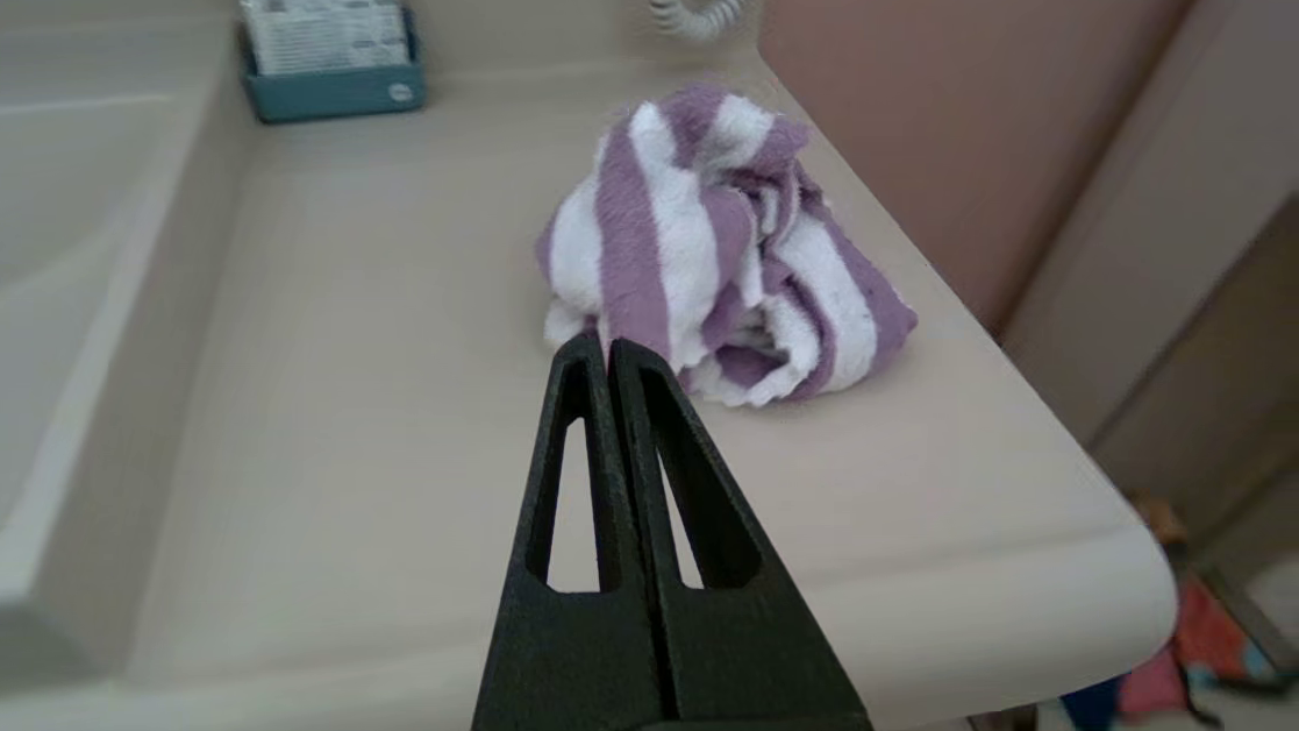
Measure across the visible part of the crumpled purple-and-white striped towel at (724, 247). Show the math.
True size ≈ 14.9 cm
Edges: (569, 194), (915, 313)
Size in pixels = √((915 − 569)² + (313 − 194)²) = 366 px
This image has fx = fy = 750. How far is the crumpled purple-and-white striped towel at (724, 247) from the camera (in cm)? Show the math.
Distance = focal length × true size / size in pixels = 750 × 14.9 / 366 = 30.5 cm
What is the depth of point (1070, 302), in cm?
61.9
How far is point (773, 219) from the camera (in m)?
0.299
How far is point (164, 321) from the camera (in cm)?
30.8
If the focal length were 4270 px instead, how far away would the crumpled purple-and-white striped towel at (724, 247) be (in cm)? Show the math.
Distance = focal length × true size / size in pixels = 4270 × 14.9 / 366 = 173.8 cm
